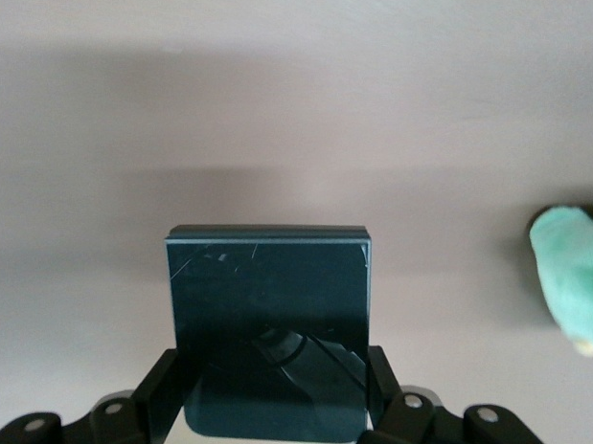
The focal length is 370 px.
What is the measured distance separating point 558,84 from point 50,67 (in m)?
0.309

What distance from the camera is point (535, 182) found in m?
0.266

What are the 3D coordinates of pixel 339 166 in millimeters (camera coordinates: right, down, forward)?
(29, -37, 251)

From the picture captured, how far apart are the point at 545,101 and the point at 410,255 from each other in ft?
0.452

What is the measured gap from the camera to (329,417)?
0.139m

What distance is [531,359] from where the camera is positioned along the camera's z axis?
35.7cm

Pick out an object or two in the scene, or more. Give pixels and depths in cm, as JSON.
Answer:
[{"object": "green plush toy", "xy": [568, 280], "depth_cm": 24.3}, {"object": "black glossy phone", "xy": [266, 309], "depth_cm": 13.2}]

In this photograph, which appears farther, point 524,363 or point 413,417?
point 524,363

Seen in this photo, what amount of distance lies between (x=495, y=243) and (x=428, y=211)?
0.219ft

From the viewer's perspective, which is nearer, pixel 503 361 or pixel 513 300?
pixel 513 300

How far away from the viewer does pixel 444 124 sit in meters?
0.242

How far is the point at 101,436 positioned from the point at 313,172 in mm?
191

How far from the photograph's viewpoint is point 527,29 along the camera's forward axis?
0.717 ft

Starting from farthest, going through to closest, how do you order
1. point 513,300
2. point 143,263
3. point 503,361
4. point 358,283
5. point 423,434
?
point 503,361 > point 513,300 > point 143,263 > point 358,283 > point 423,434

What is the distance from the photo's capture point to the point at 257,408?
14.0 centimetres

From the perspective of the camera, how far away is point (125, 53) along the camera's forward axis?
210 millimetres

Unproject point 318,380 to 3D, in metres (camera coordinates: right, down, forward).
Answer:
(0.008, 0.059, 0.136)

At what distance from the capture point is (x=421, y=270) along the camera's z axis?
29.7cm
